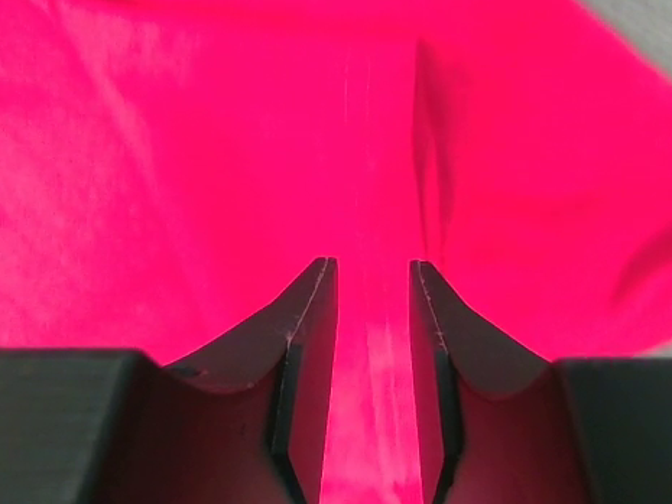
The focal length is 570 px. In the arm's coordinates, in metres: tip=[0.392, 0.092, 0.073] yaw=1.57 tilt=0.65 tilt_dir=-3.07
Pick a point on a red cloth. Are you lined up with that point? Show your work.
Red cloth: at (203, 75)
Where the gripper would land if lowered vertically: (379, 225)
Gap right in the image ≈ -0.060 m
Gap up in the image ≈ 0.051 m
Image right, in the arm's axes = (cos(yaw), sin(yaw)) = (cos(1.57), sin(1.57)) = (0.001, 1.000)
Image up, in the arm's axes = (-sin(yaw), cos(yaw)) = (-1.000, 0.001)
Move = gap right · image right + gap up · image up = -0.060 · (0.001, 1.000) + 0.051 · (-1.000, 0.001) = (-0.051, -0.060) m
Target = tip + move = (0.392, 0.092) + (-0.051, -0.060) = (0.341, 0.032) m
Length of the move = √((-0.051)² + (-0.060)²) = 0.079 m
Lined up (within 0.02 m)? 0.079 ≥ 0.02, so no
